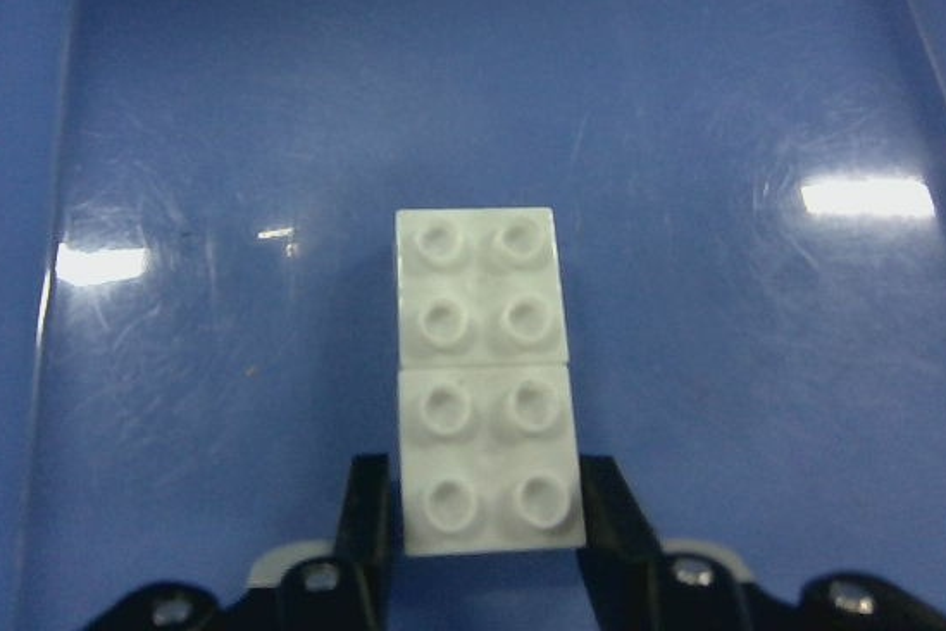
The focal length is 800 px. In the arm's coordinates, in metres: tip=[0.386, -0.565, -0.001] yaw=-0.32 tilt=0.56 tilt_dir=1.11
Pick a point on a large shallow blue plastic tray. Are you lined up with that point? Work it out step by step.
Large shallow blue plastic tray: at (205, 37)
Spot straight below the gripper: (481, 505)
Error right in the image ≈ -0.064 m
Error up in the image ≈ 0.110 m
Image right, in the arm's axes = (cos(yaw), sin(yaw)) = (cos(-0.32), sin(-0.32)) = (0.949, -0.315)
Image up, in the arm's axes = (-sin(yaw), cos(yaw)) = (0.315, 0.949)
Move = error right · image right + error up · image up = -0.064 · (0.949, -0.315) + 0.110 · (0.315, 0.949) = (-0.026, 0.125) m
Target = tip + move = (0.386, -0.565) + (-0.026, 0.125) = (0.360, -0.440) m
Length of the move = √((-0.026)² + 0.125²) = 0.128 m
Lined up (within 0.02 m)? 0.128 ≥ 0.02, so no
